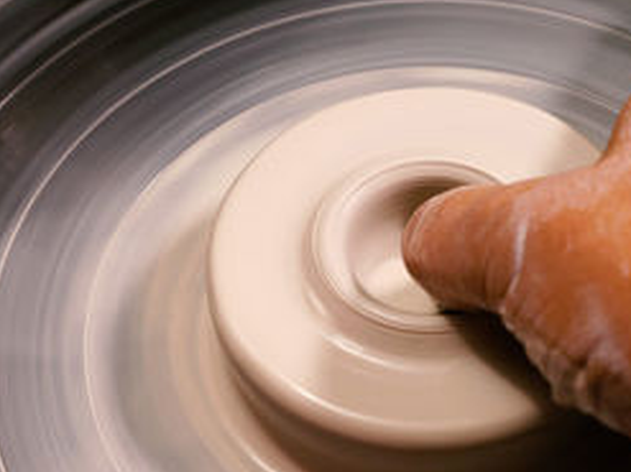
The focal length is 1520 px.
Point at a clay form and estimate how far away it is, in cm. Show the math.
Pixel: (353, 276)
Edge pixels: (343, 435), (404, 93)
Size in the image = √((404 − 343)² + (435 − 93)²) = 347 px
Real size ≈ 8.5 cm
Depth = focal length × real size ÷ size in the image = 1520 × 8.5 ÷ 347 = 37.2 cm
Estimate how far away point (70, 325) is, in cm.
38.9
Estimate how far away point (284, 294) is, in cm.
37.0
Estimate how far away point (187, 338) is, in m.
0.391
